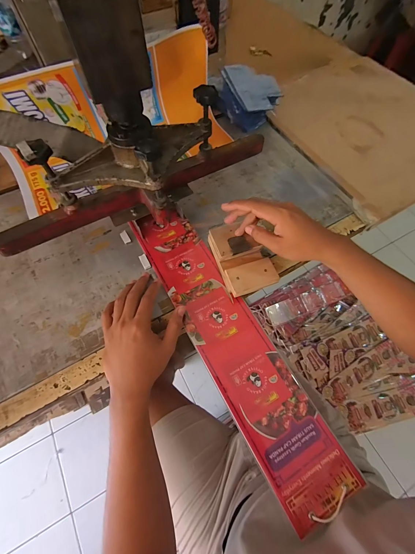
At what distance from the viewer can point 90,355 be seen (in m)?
0.37

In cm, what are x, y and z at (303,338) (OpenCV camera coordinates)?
(48.6, 31.2, 124.4)

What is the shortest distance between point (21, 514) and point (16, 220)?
1.25 metres

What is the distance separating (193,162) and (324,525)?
0.54m

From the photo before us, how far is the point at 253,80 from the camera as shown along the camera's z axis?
0.56 m

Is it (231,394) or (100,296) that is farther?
(100,296)

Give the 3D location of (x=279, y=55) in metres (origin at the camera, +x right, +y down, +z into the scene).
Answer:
(0.227, -0.695, 0.774)

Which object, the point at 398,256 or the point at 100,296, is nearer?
the point at 100,296

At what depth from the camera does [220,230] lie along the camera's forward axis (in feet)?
1.41

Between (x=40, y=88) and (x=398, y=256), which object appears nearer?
(x=40, y=88)

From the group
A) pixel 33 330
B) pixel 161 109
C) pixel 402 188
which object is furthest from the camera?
pixel 161 109

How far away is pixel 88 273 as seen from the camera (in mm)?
430

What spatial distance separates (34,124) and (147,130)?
0.628 feet

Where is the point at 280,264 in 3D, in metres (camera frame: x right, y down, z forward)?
(0.133, -0.023, 0.446)

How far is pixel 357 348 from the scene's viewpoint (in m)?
1.12

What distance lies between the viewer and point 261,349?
1.231 ft

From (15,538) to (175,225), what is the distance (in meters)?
1.41

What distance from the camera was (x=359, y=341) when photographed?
3.715ft

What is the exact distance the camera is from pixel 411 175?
54.2 cm

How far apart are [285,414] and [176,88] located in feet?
2.23

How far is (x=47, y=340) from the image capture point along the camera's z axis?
0.38 metres

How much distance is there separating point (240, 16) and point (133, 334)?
1.14 metres

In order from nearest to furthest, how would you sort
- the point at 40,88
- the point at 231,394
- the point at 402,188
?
the point at 231,394, the point at 40,88, the point at 402,188
